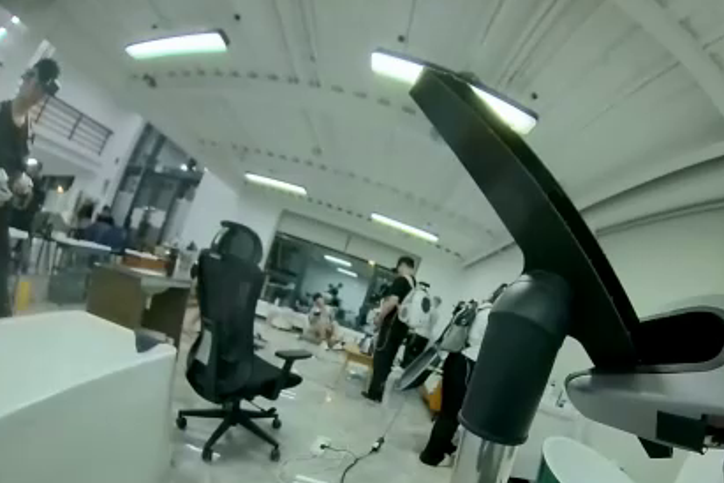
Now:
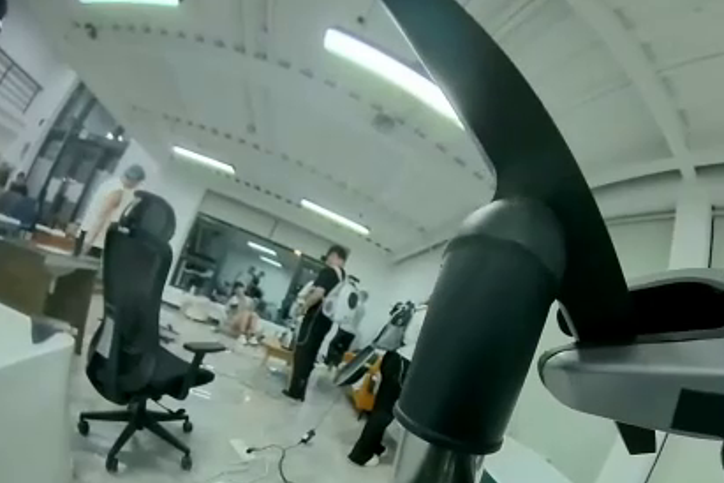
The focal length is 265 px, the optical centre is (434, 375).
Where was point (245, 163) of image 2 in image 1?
[315, 183]
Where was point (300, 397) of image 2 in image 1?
[378, 398]
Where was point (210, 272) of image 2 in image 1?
[292, 285]
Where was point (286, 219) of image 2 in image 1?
[358, 232]
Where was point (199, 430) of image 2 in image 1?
[287, 427]
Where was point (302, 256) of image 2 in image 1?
[375, 266]
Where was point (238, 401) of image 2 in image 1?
[320, 401]
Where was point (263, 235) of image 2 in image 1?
[338, 248]
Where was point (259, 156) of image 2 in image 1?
[328, 175]
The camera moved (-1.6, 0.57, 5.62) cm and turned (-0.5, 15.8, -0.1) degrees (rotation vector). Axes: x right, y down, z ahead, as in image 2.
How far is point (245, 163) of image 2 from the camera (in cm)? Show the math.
Same point in image 1: (315, 183)
Lens distortion: too large to triangulate
Estimated depth: about 308.1 cm
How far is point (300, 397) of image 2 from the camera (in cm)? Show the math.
Same point in image 1: (378, 398)
Lens distortion: too large to triangulate
Estimated depth: about 267.6 cm
